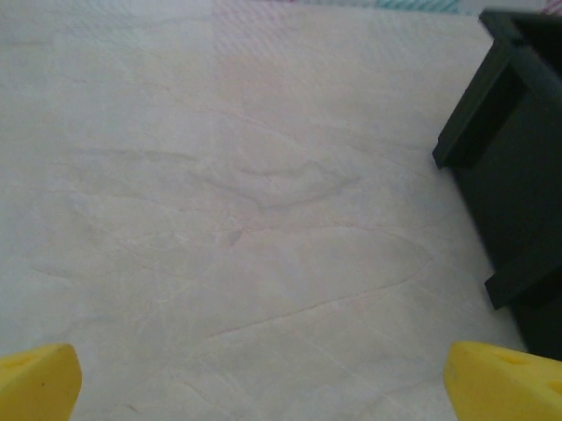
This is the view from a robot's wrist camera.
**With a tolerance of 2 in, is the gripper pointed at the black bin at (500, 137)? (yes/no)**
no

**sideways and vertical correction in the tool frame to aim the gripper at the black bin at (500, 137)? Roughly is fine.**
right by 0.12 m; up by 0.03 m

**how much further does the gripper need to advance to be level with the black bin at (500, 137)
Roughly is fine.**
around 0.11 m

